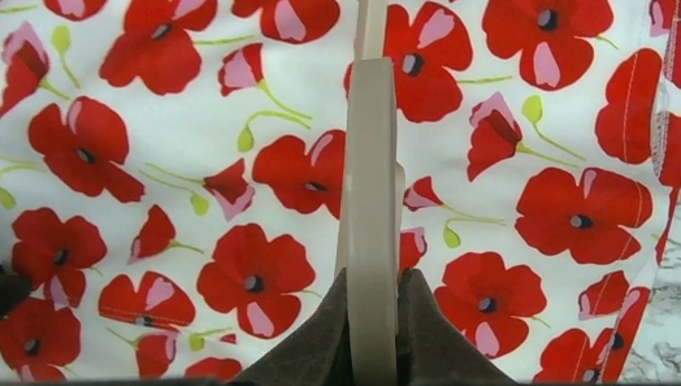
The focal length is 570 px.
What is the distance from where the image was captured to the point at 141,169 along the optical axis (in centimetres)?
29.8

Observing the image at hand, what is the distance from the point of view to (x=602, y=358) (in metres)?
0.286

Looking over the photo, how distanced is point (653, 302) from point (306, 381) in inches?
10.38

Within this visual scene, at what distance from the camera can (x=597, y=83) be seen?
256 millimetres

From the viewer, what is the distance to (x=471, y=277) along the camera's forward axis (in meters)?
0.287

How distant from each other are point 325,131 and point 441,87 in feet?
0.195

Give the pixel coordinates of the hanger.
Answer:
(372, 128)

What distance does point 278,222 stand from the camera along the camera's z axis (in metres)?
0.296

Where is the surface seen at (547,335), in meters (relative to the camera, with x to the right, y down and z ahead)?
(0.111, 0.076, 0.288)

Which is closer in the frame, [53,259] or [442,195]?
[442,195]

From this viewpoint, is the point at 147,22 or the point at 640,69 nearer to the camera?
the point at 640,69

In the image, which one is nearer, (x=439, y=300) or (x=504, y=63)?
(x=504, y=63)

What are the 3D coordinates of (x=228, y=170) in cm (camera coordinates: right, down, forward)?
(-5.3, -1.0, 28.2)

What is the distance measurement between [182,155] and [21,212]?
0.371 feet

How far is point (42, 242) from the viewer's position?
33.1 cm

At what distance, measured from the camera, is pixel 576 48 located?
256 millimetres

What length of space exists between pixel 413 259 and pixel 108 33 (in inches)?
7.51

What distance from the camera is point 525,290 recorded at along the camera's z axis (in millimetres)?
284
